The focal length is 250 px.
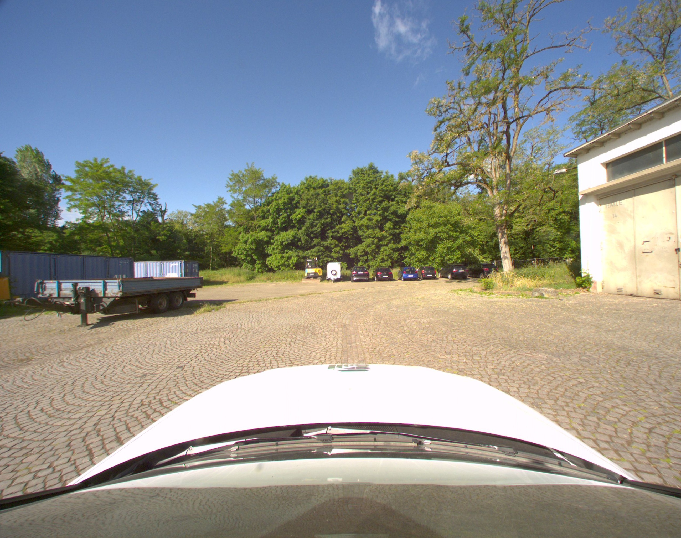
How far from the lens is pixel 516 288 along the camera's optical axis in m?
11.9

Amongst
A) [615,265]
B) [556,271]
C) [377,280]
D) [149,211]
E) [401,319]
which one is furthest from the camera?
[149,211]

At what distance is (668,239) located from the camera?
25.0 ft

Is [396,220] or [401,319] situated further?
[396,220]

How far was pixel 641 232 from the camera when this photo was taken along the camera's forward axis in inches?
326

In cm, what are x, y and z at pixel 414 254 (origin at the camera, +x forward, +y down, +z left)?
(3881, -202, -1059)

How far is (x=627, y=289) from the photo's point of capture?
8.76m

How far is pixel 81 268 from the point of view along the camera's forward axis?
586 inches

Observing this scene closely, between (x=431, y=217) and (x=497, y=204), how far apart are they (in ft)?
72.1

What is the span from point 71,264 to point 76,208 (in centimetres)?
2363

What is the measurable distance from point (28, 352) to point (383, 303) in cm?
982

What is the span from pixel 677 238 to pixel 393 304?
27.8 ft

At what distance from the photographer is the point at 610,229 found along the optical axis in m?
9.23

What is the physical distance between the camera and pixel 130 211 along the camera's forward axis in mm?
34693

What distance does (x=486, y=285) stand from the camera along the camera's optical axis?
13.2 meters

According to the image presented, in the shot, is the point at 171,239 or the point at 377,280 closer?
the point at 377,280

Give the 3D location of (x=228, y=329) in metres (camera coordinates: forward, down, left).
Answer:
(6.79, 1.64, 3.11)

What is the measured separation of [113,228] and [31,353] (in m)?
36.2

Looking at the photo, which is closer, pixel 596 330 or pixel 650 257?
pixel 596 330

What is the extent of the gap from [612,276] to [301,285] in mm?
20451

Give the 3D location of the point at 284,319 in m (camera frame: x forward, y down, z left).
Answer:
(7.82, 1.59, 1.85)

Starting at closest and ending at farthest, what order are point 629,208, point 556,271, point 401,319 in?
point 401,319
point 629,208
point 556,271

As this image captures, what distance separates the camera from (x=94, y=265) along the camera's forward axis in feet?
51.6
